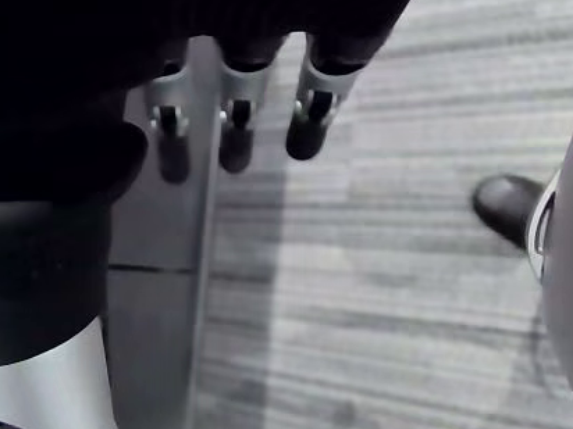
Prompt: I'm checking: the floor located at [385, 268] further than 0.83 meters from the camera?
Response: No

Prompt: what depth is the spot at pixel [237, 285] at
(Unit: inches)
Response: 26.2 inches or so.

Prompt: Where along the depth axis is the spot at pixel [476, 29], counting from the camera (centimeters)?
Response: It's roughly 60.2 centimeters from the lens.

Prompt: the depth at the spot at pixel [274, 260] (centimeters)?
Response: It's roughly 65.1 centimeters from the lens.

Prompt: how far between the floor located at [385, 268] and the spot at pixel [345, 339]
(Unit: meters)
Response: Around 0.113 meters, point to point.

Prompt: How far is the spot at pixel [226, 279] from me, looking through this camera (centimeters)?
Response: About 67.3 centimeters.

